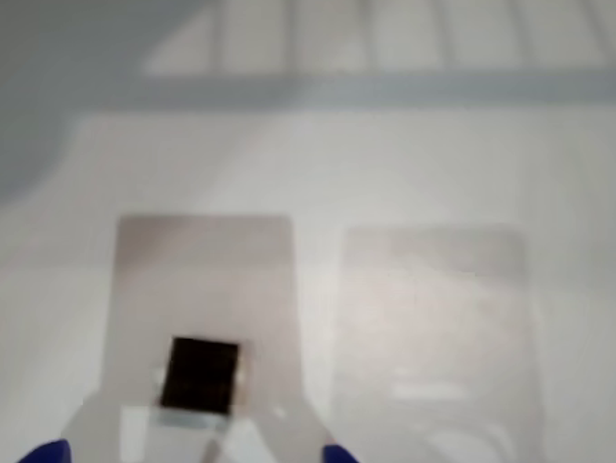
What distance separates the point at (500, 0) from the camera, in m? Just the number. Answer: 0.197
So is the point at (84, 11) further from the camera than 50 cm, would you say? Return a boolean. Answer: false
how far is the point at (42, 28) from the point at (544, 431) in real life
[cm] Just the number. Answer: 23.5
